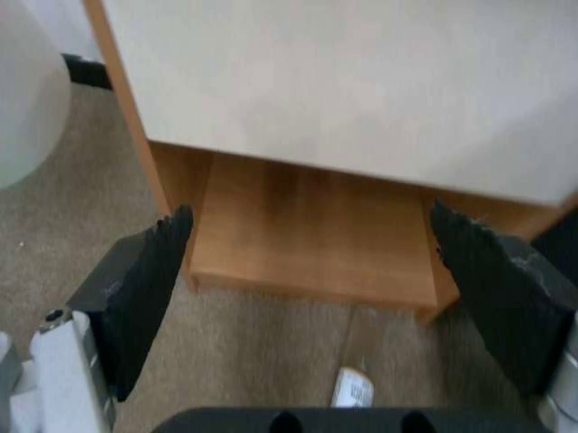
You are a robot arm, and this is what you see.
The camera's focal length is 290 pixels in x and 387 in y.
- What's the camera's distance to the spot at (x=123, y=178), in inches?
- 22.4 inches
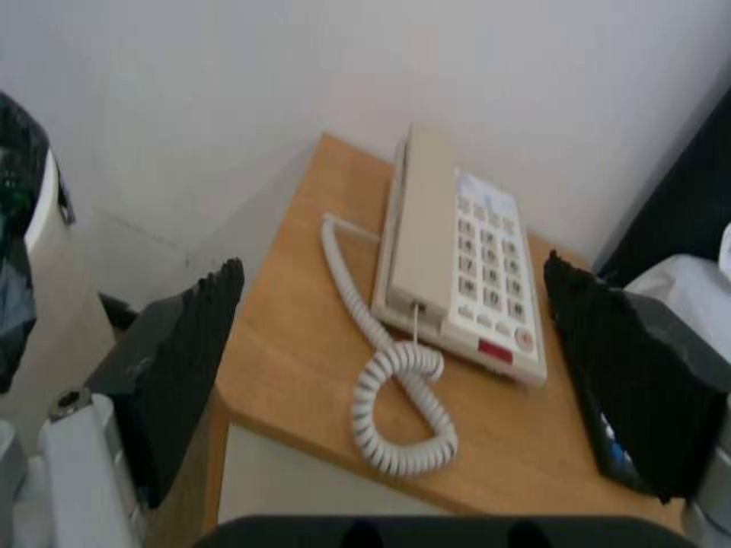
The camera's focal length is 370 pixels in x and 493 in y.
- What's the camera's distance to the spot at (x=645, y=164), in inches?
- 19.2 inches
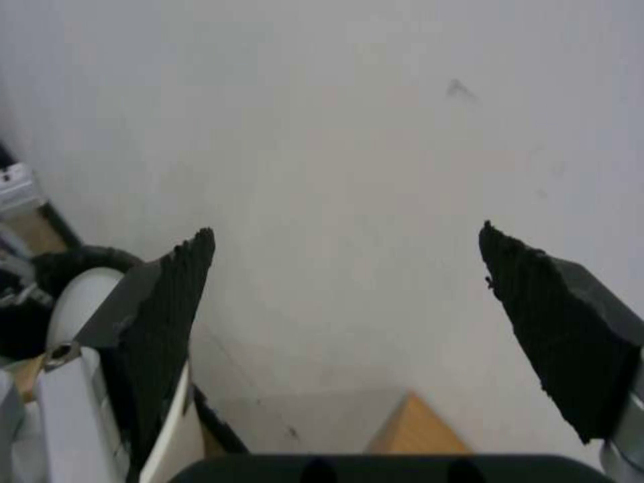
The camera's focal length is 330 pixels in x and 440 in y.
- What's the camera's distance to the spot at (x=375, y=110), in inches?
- 14.4 inches
